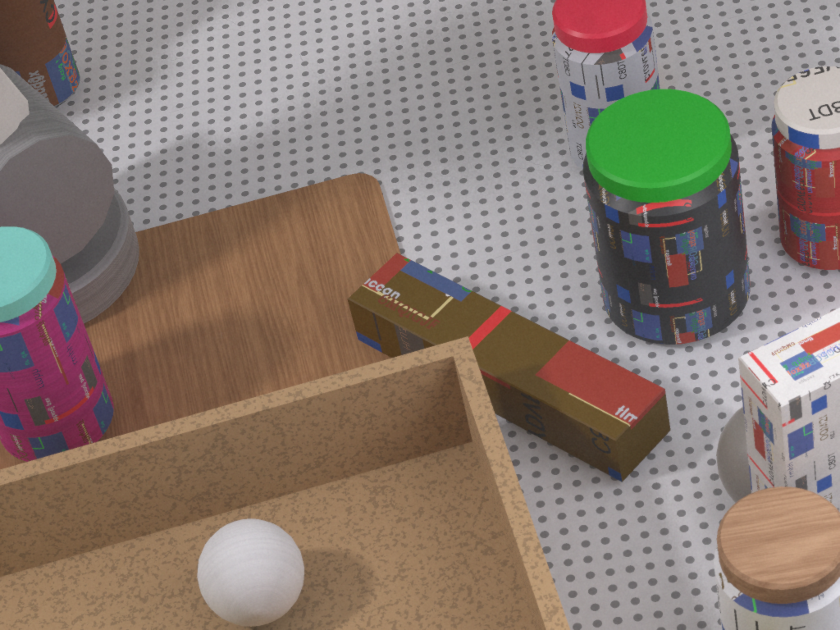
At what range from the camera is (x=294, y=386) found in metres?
1.311

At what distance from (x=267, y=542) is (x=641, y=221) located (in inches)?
10.54

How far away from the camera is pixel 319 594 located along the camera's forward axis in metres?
1.303

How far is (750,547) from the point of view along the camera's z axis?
1.140 m

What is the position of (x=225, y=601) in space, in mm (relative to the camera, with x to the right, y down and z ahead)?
(-102, 150, 1262)

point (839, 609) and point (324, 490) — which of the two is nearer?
point (839, 609)

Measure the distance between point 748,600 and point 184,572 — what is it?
341mm

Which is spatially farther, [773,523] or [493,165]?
[493,165]

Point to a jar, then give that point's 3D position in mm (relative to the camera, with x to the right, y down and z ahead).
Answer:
(667, 216), at (134, -54, 1310)

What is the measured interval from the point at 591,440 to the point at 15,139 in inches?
14.78

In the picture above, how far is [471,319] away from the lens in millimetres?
1377

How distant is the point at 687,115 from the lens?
1332 mm

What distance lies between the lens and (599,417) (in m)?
1.312

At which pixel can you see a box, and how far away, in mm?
(518, 366), 1347 mm

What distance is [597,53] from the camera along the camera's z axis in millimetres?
1421

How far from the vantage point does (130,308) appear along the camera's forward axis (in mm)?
1481

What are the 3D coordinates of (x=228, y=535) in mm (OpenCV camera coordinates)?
(-101, 116, 1269)

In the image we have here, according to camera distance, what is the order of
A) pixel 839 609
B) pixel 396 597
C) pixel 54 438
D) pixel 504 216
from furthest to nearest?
pixel 504 216 → pixel 54 438 → pixel 396 597 → pixel 839 609

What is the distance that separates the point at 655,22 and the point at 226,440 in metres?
0.461
